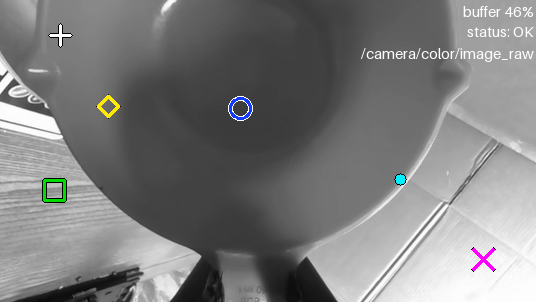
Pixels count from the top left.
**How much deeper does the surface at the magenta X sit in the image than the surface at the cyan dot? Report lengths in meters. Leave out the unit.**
0.697

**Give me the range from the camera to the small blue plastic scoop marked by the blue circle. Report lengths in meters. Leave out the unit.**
0.106

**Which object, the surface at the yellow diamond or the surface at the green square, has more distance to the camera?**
surface at the green square

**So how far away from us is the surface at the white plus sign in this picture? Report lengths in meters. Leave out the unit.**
0.077

